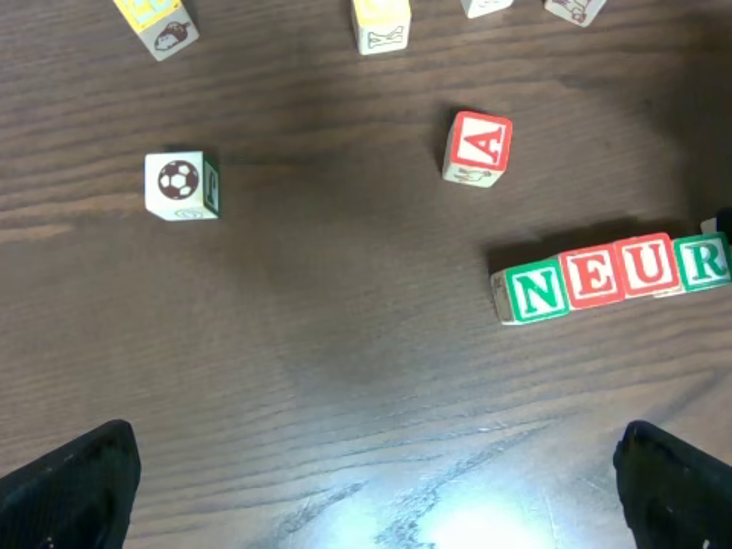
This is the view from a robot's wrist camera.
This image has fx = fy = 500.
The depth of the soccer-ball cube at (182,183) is 255 millimetres.
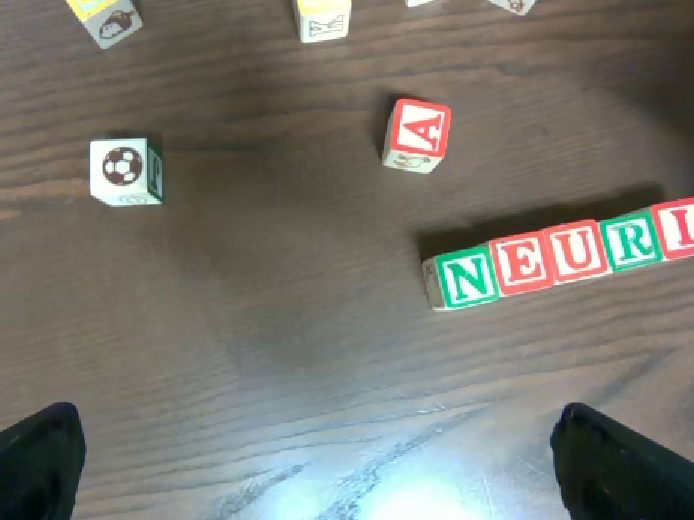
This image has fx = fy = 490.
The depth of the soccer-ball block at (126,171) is 246 millimetres.
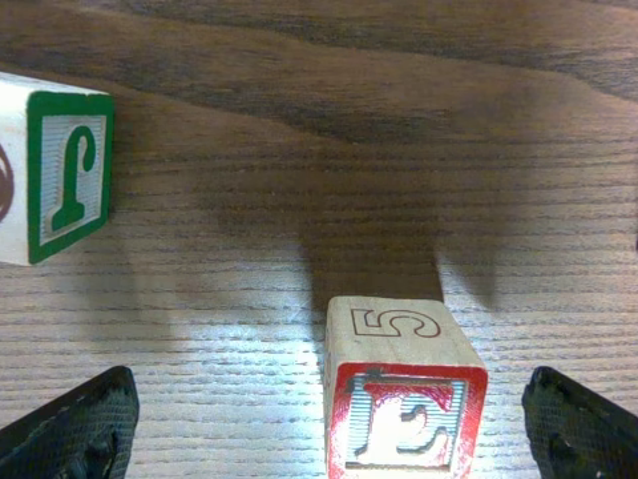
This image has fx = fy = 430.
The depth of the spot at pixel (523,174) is 102 millimetres.
